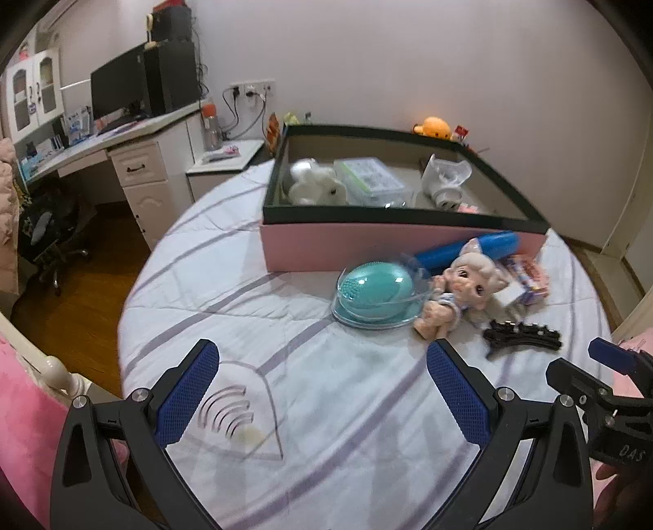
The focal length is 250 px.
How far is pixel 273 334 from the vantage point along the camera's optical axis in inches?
6.18

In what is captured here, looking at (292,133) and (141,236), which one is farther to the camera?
(141,236)

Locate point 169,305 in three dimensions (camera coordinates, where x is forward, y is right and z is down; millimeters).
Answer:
(166, -114, 28)

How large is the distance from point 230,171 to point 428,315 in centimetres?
106.5

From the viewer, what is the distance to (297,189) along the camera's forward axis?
215 millimetres

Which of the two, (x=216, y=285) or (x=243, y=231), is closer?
(x=216, y=285)

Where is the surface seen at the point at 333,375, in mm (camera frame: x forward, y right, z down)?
(139, 8, 63)

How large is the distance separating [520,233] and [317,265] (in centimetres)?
19.1

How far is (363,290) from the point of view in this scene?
6.24 inches

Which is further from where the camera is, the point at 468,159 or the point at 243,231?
the point at 468,159

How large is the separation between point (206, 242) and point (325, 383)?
16.5cm

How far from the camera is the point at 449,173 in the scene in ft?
0.849

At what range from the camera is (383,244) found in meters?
0.182

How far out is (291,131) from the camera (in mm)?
322

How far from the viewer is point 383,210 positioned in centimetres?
16.5

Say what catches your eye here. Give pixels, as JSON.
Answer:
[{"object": "clear dome", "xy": [376, 295]}]

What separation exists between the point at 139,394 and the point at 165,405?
0.012m

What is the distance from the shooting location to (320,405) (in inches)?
4.95
